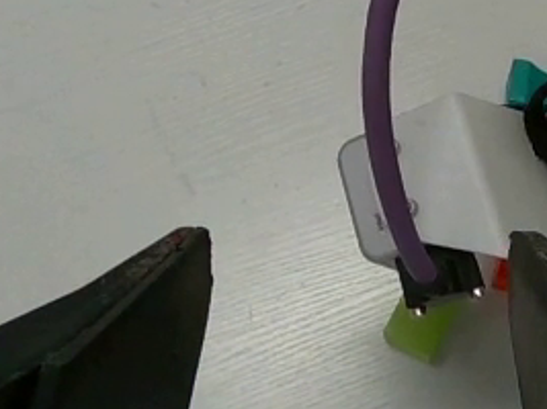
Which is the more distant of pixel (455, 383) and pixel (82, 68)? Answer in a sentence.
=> That would be pixel (82, 68).
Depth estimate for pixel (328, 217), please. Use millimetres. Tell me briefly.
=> 416 mm.
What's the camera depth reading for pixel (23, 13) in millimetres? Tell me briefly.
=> Somewhere near 481 mm.
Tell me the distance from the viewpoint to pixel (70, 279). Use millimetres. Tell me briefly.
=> Depth: 426 mm.
